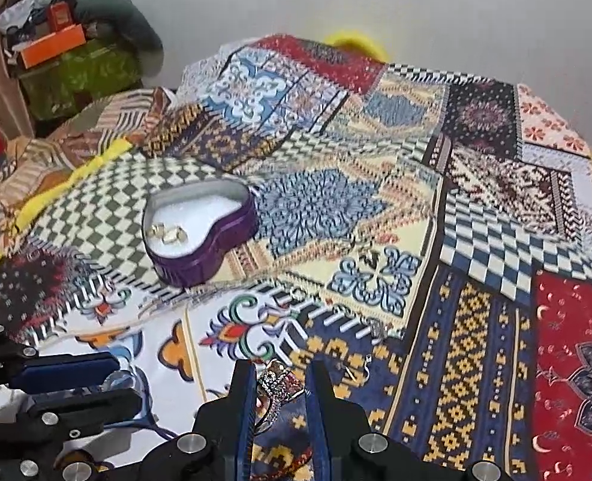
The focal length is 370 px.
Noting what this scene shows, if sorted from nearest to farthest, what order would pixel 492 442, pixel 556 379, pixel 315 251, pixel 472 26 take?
pixel 492 442 < pixel 556 379 < pixel 315 251 < pixel 472 26

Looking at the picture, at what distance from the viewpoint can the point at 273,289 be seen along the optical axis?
228 mm

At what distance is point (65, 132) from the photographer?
0.991 meters

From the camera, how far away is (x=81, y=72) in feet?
4.174

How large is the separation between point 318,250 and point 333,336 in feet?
0.273

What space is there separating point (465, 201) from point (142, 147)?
1.359 feet

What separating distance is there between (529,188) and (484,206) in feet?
0.573

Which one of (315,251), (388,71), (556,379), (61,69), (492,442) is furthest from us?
(61,69)

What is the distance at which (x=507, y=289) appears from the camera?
0.803ft

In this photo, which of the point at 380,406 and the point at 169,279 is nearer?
the point at 380,406

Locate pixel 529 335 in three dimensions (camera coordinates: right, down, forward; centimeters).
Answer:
(16.5, 6.1, 21.5)

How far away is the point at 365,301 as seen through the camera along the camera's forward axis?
0.227 metres

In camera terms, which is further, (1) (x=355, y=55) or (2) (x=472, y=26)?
(2) (x=472, y=26)

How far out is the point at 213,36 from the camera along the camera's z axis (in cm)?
142.4

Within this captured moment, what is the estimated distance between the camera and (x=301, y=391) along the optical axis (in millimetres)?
176

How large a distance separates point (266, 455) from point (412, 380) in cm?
8.9

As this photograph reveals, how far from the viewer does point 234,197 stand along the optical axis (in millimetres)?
324

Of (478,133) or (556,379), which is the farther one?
(478,133)

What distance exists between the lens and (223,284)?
272mm

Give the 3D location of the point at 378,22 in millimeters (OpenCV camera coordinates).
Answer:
(313, -815, 1183)

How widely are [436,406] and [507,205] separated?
295 mm

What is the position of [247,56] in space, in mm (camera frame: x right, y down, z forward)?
(-81, -333, 603)

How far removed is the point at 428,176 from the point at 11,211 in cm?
79.2
